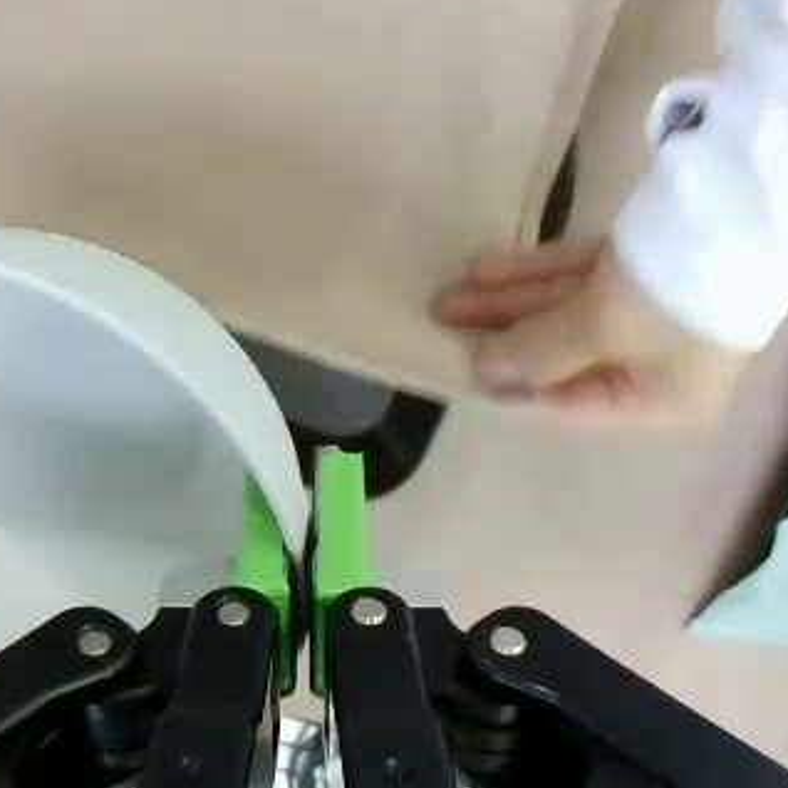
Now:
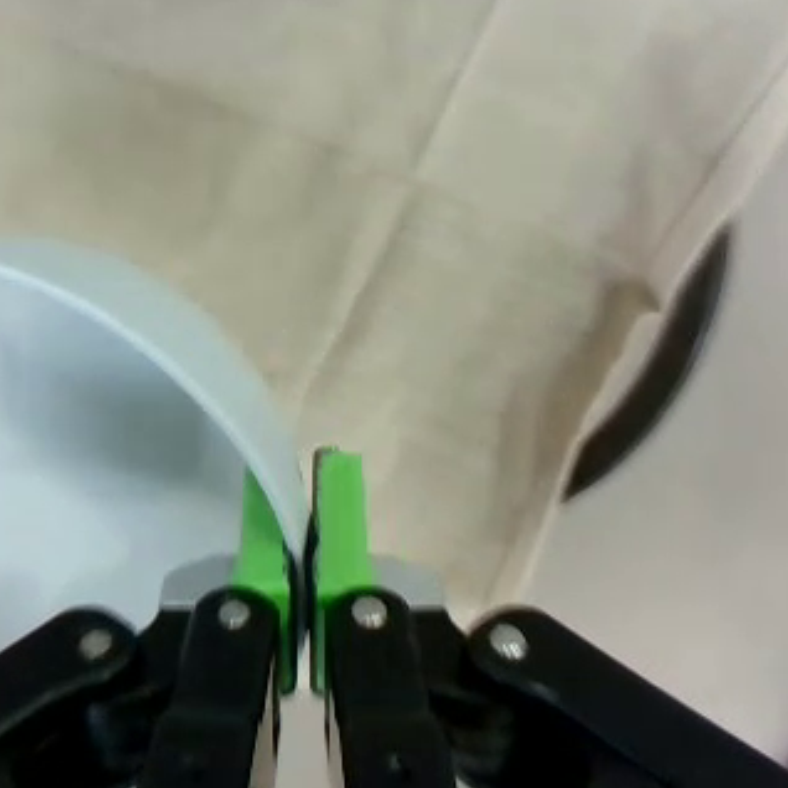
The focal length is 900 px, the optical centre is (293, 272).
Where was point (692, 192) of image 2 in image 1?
[555, 126]
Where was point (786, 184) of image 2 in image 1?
[622, 125]
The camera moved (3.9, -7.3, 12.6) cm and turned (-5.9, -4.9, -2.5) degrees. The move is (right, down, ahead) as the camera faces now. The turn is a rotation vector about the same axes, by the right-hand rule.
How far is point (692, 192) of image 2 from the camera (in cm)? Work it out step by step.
Same point in image 1: (555, 126)
Lens distortion: too large to triangulate
Depth ≈ 22.9 cm
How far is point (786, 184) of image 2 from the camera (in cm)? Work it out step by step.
Same point in image 1: (622, 125)
Lens distortion: too large to triangulate
Depth ≈ 24.2 cm
